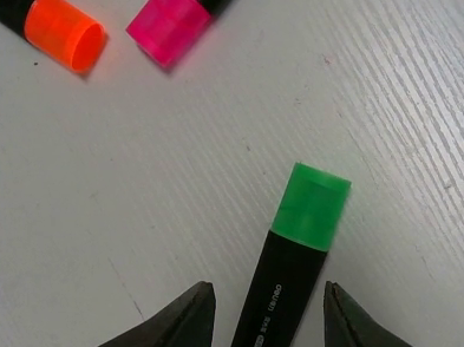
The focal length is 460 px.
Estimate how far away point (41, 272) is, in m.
0.245
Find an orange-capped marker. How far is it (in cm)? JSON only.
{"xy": [18, 0], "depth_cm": 22.2}
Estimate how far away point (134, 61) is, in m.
0.226
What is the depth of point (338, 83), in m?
0.205
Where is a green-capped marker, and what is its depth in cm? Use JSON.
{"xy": [306, 221], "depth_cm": 19.8}
